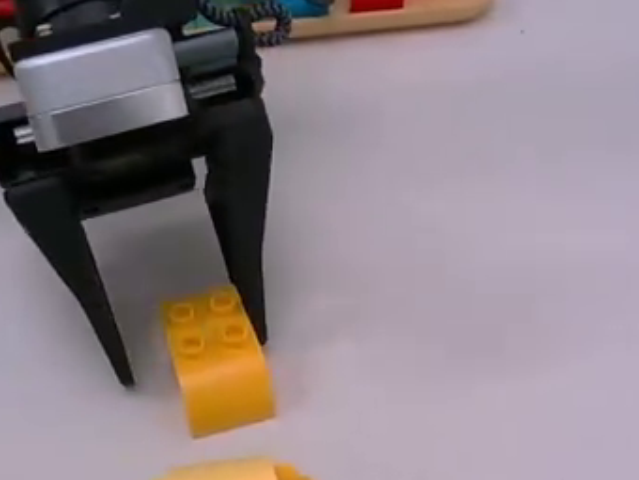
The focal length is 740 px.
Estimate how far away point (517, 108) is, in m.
0.391
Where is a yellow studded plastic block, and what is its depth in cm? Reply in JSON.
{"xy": [220, 366], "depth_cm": 25.9}
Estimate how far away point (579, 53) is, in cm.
42.4
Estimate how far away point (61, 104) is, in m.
0.193
